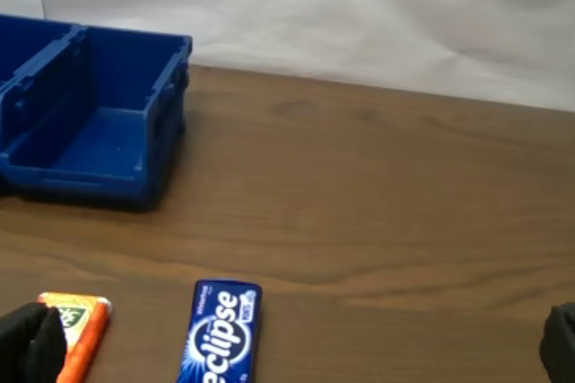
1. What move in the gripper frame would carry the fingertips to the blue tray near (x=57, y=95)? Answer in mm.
203 mm to the left, 82 mm down, 296 mm forward
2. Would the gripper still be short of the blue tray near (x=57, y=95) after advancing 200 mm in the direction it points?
Yes
